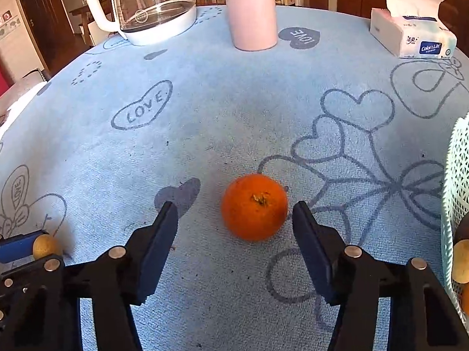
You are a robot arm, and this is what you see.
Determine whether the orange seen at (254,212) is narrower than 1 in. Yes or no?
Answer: no
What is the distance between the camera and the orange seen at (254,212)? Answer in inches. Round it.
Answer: 5 in
